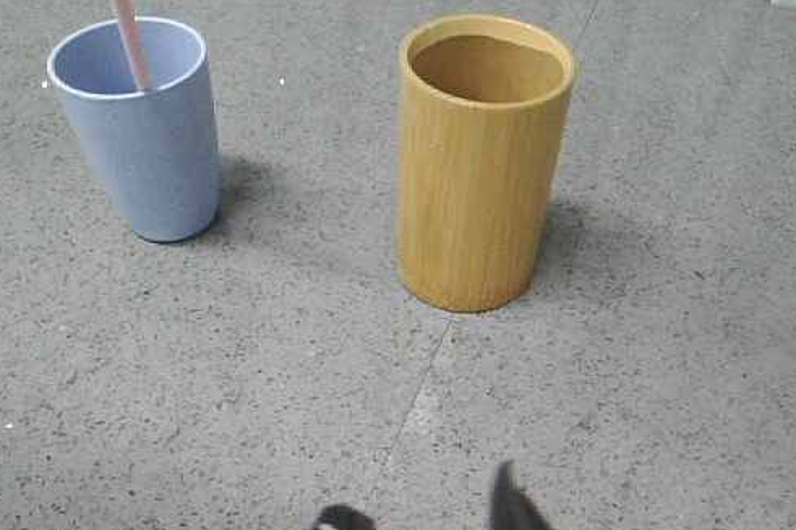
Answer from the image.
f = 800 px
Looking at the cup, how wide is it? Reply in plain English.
72 mm, roughly.
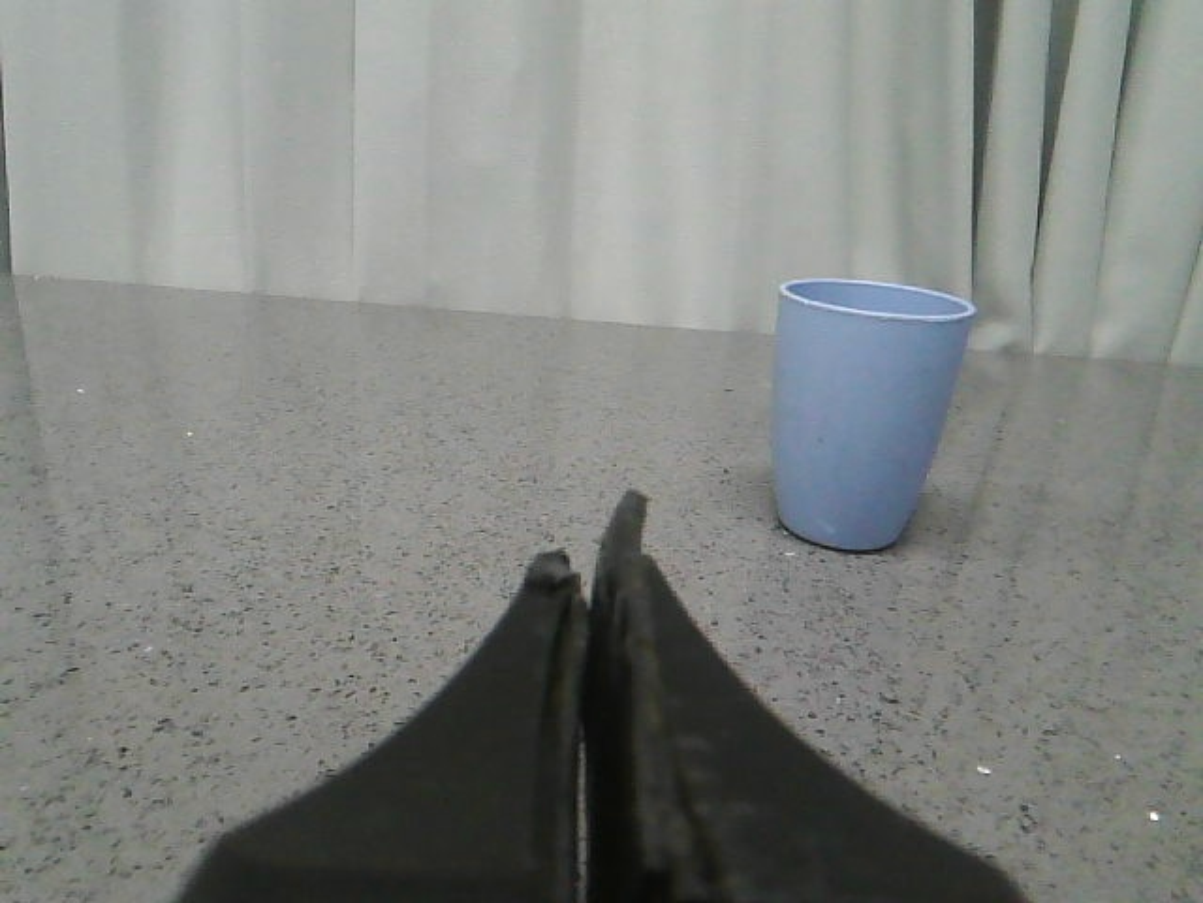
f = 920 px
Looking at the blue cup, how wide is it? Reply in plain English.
68 mm, roughly.
